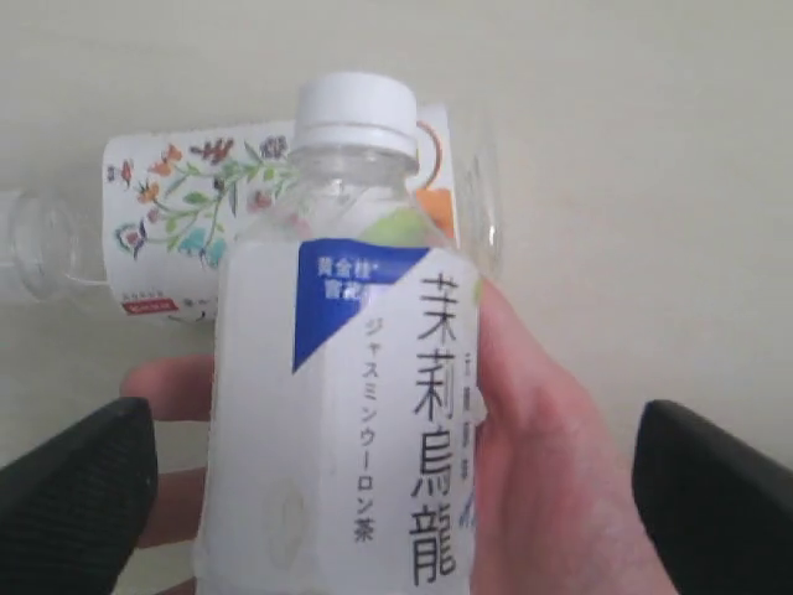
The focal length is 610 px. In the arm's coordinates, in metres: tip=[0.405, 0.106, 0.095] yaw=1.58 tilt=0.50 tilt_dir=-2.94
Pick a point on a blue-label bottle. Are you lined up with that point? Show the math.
Blue-label bottle: pixel (361, 373)
Going straight down, the gripper lands at: (402, 445)
Error right in the image ~ -0.007 m
Error up in the image ~ 0.015 m
Image right, in the arm's axes = (cos(yaw), sin(yaw)) = (cos(1.58), sin(1.58)) = (-0.009, 1.000)
Image up, in the arm's axes = (-sin(yaw), cos(yaw)) = (-1.000, -0.009)
Move = error right * image right + error up * image up = -0.007 * (-0.009, 1.000) + 0.015 * (-1.000, -0.009) = (-0.015, -0.007) m
New position = tip + move = (0.405, 0.106) + (-0.015, -0.007) = (0.390, 0.099) m
Distance to move = sqrt((-0.015)**2 + (-0.007)**2) = 0.017 m
Lined up (within 0.02 m)? 0.017 < 0.02, so yes
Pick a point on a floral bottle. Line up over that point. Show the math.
Floral bottle: pixel (187, 211)
Going straight down, the gripper lands at: (402, 445)
Error right in the image ~ -0.074 m
Error up in the image ~ 0.063 m
Image right, in the arm's axes = (cos(yaw), sin(yaw)) = (cos(1.58), sin(1.58)) = (-0.009, 1.000)
Image up, in the arm's axes = (-sin(yaw), cos(yaw)) = (-1.000, -0.009)
Move = error right * image right + error up * image up = -0.074 * (-0.009, 1.000) + 0.063 * (-1.000, -0.009) = (-0.062, -0.075) m
New position = tip + move = (0.405, 0.106) + (-0.062, -0.075) = (0.343, 0.031) m
Distance to move = sqrt((-0.062)**2 + (-0.075)**2) = 0.097 m
Lined up already (within 0.02 m)? 0.097 >= 0.02, so no
